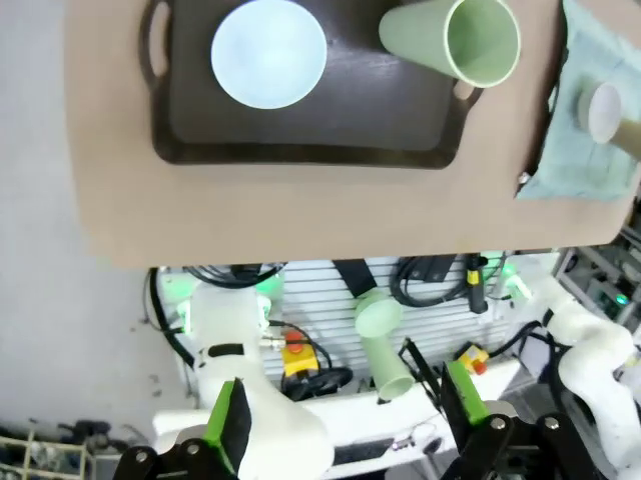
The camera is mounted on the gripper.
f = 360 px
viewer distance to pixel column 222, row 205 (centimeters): 46.3
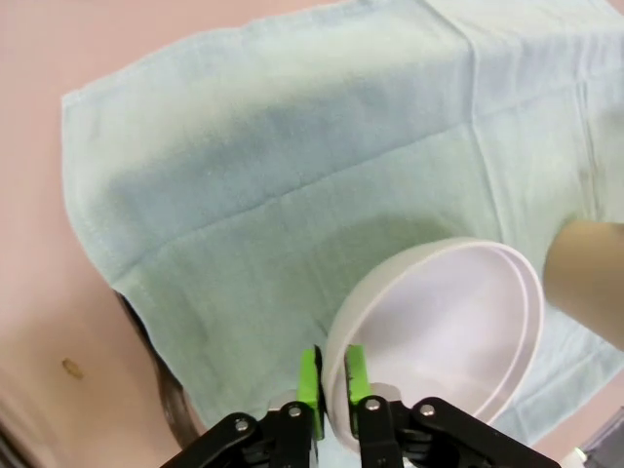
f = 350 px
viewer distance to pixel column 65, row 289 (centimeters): 14.9
